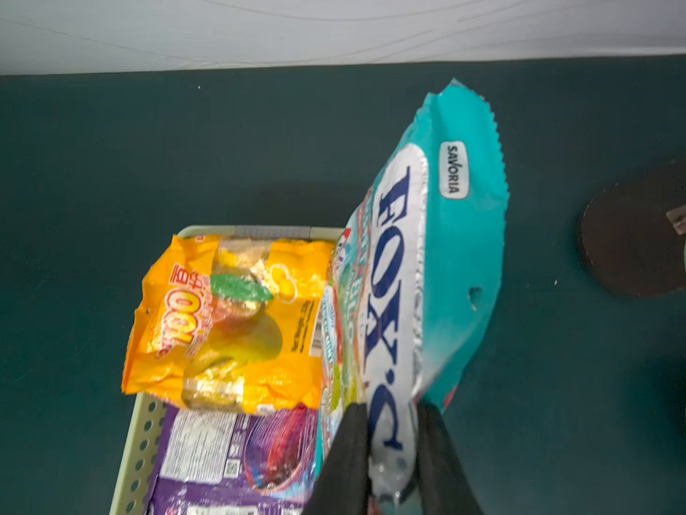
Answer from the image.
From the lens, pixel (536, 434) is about 30.8 cm away.
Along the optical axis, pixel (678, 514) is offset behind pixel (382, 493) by 19.7 cm.
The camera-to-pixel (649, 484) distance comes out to 27.6 cm.
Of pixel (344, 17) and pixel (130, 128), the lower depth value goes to pixel (344, 17).
